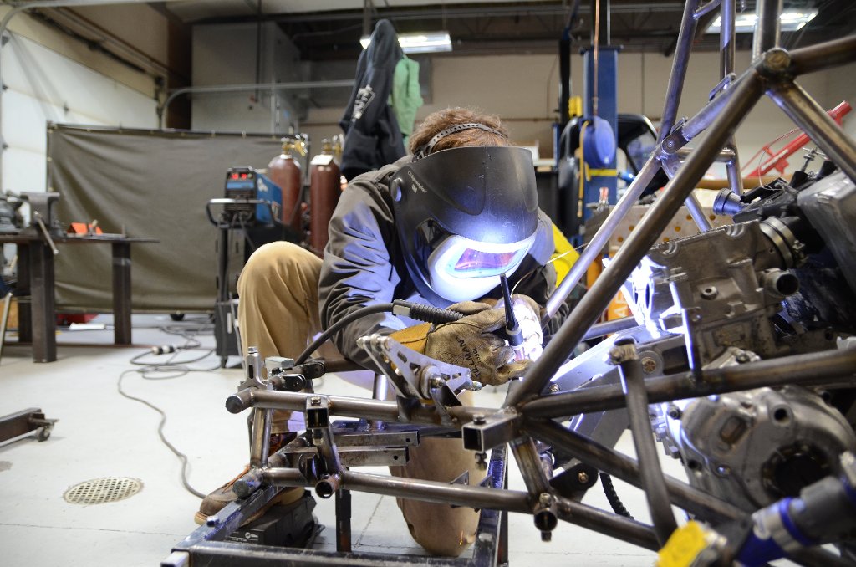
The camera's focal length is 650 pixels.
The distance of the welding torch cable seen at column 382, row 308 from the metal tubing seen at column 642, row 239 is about 0.454 metres.
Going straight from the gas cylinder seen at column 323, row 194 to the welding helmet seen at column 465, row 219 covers 2.813 metres.
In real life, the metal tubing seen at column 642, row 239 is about 0.550 metres long.
